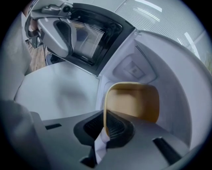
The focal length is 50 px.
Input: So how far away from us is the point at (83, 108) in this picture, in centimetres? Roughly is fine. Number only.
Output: 17
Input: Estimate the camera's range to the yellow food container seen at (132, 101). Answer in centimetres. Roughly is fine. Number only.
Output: 14
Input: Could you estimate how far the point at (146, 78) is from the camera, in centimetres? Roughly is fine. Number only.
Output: 24
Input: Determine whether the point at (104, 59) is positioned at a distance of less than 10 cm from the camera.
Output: no
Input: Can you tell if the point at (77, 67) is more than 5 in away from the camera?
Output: yes
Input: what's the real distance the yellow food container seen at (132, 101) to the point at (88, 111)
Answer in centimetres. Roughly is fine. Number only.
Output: 16
